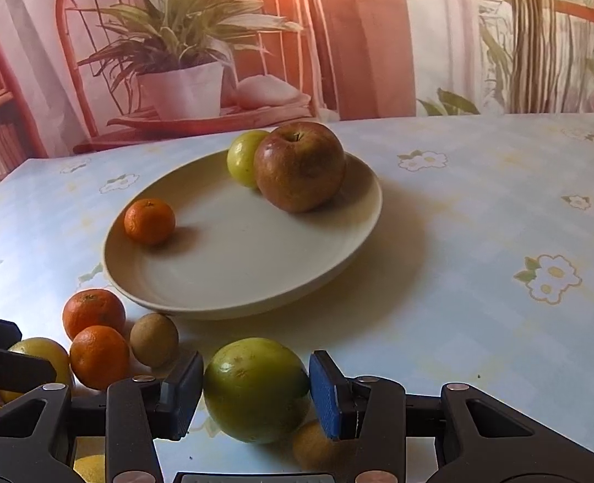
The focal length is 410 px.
point-to-point distance the beige plate @ 243,260–the green apple @ 256,389 = 14.9 centimeters
the green apple @ 256,389 distance to camera = 12.6 centimeters
the surface at 218,63 distance to camera = 52.7 centimeters
distance the surface at 378,97 to the surface at 207,148 = 25.4 centimeters
the beige plate @ 243,260 distance from lens = 26.9 centimeters
depth to the surface at 329,167 = 27.0 centimeters
